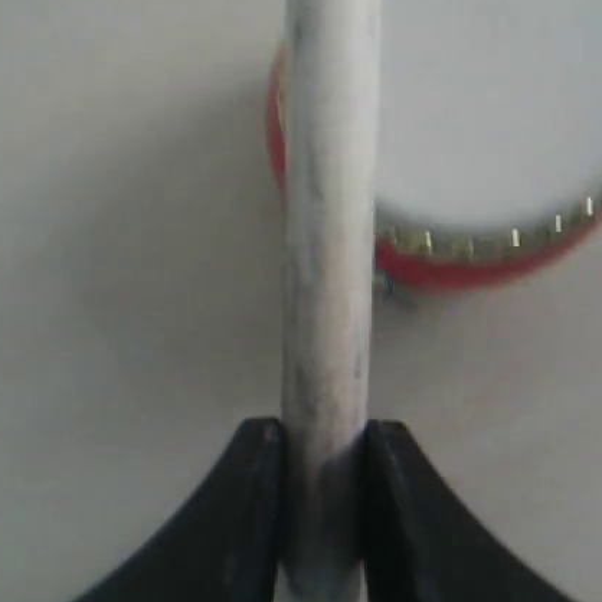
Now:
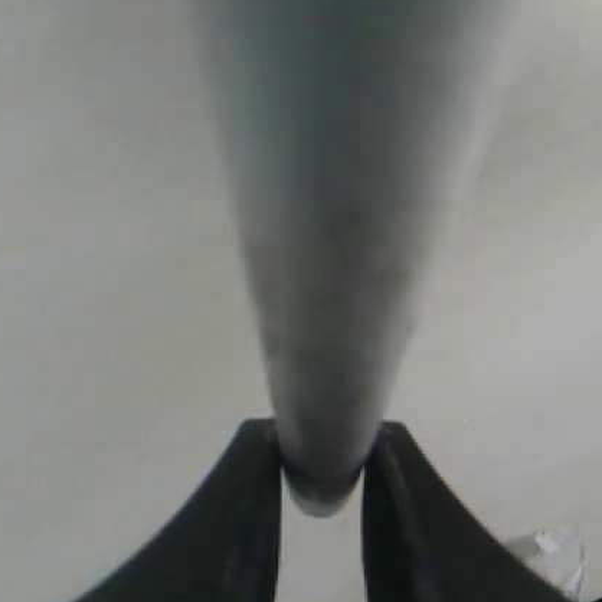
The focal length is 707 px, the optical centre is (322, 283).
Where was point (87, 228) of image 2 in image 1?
[85, 510]
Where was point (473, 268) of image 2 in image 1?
hidden
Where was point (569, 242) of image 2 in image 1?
[573, 501]
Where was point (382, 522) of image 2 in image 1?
on the gripper
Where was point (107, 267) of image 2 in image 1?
[105, 549]
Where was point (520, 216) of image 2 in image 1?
[523, 476]
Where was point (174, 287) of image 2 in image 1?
hidden
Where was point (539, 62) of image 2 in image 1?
[528, 323]
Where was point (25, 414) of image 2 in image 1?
out of view
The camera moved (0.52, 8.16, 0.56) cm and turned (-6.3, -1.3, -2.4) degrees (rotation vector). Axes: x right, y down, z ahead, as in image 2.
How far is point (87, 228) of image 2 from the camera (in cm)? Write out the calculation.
Match in image 1: (85, 510)
Lens distortion: small
With the camera's turn undone = (85, 510) rotated by (6.3, 1.3, 2.4) degrees = (102, 416)
Disparity in y = 416 − 228 = 188 px
Pixels from centre = 416 − 283 = 133 px
Depth = (focal length × move down − pixels from centre × move ahead) ÷ disparity = (707 × 8.16 − 133 × 0.56) ÷ 188 = (5769.12 − 74.48) ÷ 188 = 5694.64 ÷ 188 = 30.3 cm
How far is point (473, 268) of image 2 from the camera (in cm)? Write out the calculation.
Match in image 1: hidden, so can't triangulate
Estimated depth ≈ 30.8 cm
